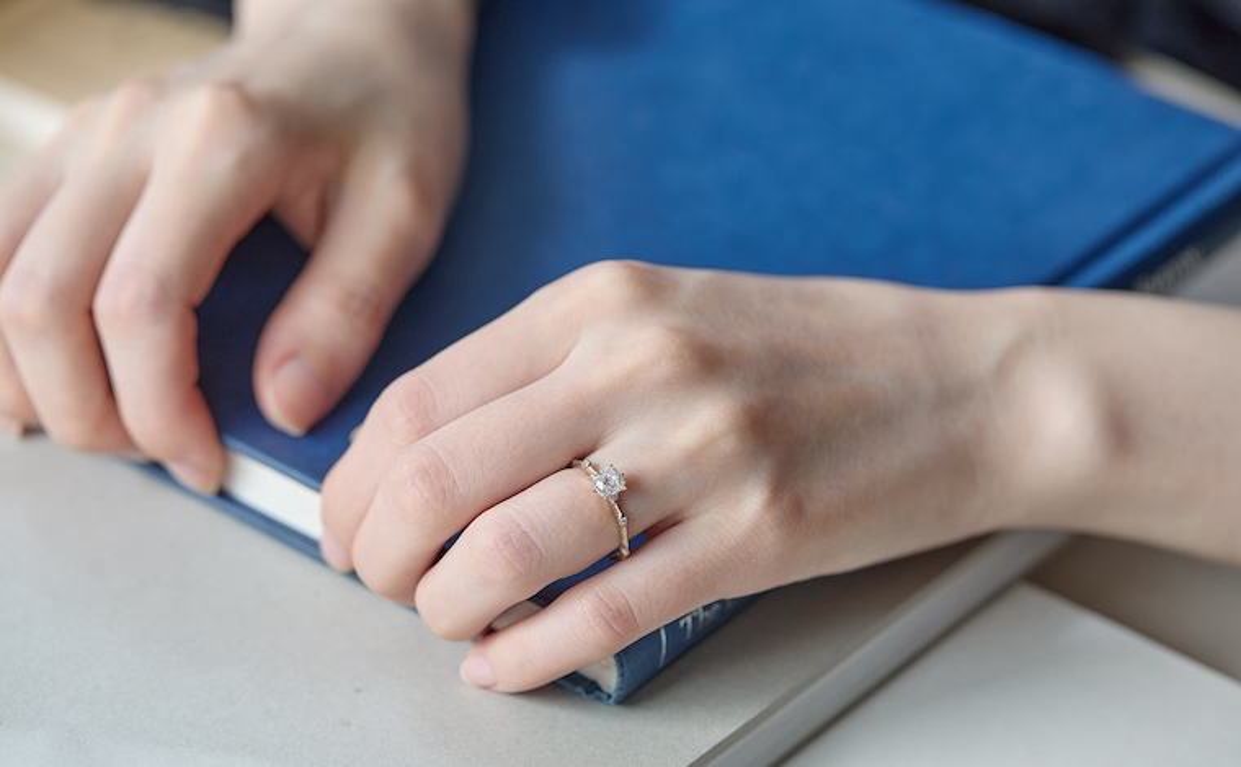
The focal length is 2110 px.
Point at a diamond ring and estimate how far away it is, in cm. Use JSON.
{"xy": [609, 495], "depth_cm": 36.5}
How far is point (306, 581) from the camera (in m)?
0.403
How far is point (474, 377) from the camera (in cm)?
38.2
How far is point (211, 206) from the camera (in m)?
0.419
